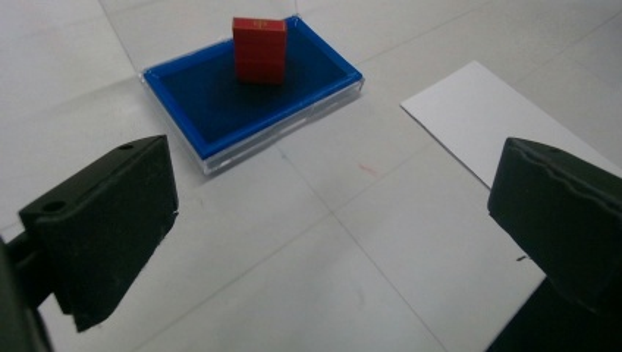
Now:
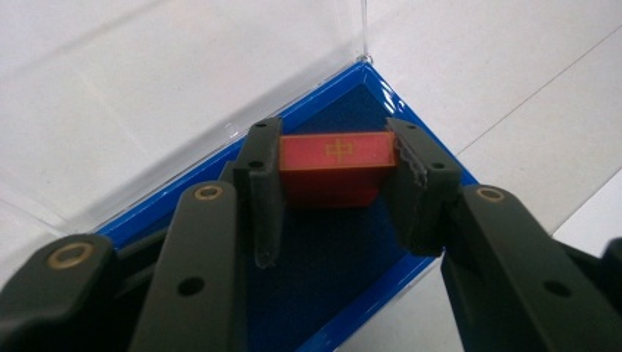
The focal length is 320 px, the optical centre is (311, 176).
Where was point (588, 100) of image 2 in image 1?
[427, 51]
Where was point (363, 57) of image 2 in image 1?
[295, 15]
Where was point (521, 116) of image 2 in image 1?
[388, 55]
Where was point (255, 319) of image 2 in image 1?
[230, 110]
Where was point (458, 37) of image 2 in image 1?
[355, 20]
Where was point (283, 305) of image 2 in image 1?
[245, 106]
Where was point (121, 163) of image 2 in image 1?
[158, 58]
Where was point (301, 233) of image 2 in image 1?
[257, 81]
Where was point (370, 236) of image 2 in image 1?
[293, 84]
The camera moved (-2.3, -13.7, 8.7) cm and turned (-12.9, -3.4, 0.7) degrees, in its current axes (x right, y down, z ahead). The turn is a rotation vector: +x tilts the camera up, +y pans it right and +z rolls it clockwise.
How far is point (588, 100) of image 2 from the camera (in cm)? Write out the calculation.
In image 1: (427, 51)
Lens distortion: small
With the camera's turn undone = (427, 51) rotated by (12.9, 3.4, -0.7) degrees = (464, -48)
Disparity in y = -48 - 100 = -148 px
Pixels from centre = -48 - 176 = -224 px
Depth = (focal length · move down - pixels from centre · move ahead) / disparity = (320 · (-13.7) - (-224) · 8.7) / (-148) = (-4384 - (-1948.8)) / (-148) = -2435.2 / (-148) = 16.5 cm
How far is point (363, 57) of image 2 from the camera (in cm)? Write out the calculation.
In image 1: (295, 15)
Lens distortion: small
With the camera's turn undone = (295, 15) rotated by (12.9, 3.4, -0.7) degrees = (310, -88)
Disparity in y = -88 - 57 = -145 px
Pixels from centre = -88 - 176 = -264 px
Depth = (focal length · move down - pixels from centre · move ahead) / disparity = (320 · (-13.7) - (-264) · 8.7) / (-145) = (-4384 - (-2296.8)) / (-145) = -2087.2 / (-145) = 14.4 cm
